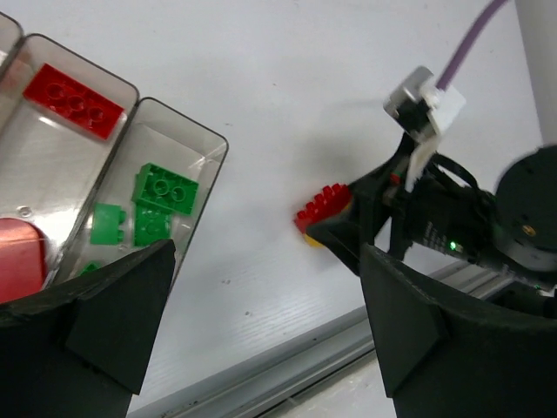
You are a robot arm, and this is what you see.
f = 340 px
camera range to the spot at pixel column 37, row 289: 0.24 metres.
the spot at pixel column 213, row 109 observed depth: 0.35 metres.
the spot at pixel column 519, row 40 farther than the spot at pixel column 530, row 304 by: 0.15 metres.
